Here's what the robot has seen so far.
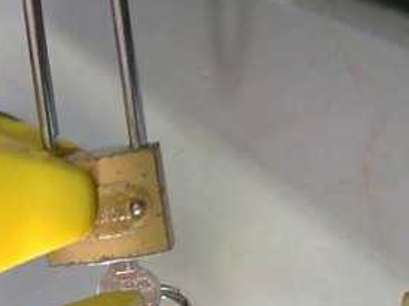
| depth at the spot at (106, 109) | 21.8 cm |
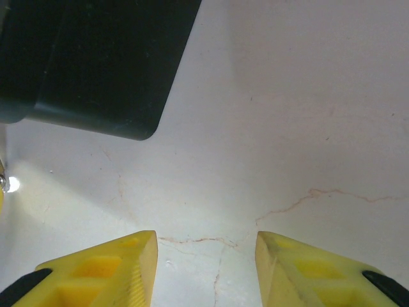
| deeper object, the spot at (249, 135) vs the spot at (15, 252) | the spot at (15, 252) |
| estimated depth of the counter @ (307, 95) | 11.3 cm |
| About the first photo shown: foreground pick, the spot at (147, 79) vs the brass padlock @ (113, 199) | the brass padlock @ (113, 199) |
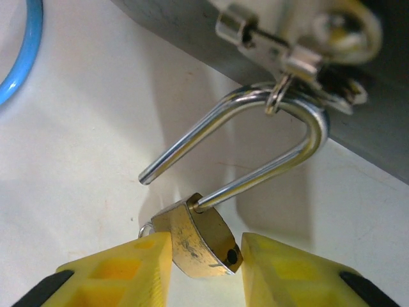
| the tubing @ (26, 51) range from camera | 16.9 cm |
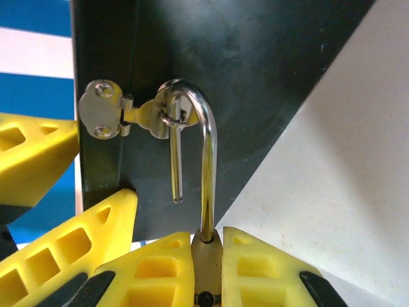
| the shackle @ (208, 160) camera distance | 7.2 cm |
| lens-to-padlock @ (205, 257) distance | 7.9 cm |
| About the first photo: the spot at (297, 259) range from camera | 15.3 cm |
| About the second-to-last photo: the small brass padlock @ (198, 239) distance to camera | 8.5 cm |
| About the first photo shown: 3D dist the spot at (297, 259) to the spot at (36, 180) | 6.7 cm |
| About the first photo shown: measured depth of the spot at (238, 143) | 17.1 cm |
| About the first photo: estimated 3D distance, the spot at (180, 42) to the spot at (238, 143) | 4.4 cm |
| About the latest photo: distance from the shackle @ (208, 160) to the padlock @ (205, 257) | 3.2 cm |
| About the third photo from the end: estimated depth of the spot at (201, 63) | 13.6 cm |
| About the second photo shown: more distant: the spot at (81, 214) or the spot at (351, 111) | the spot at (81, 214) |
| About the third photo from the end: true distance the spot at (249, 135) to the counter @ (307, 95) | 3.2 cm |
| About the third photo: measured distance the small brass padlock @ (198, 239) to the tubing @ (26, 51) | 17.5 cm |
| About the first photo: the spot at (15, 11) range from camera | 27.6 cm |
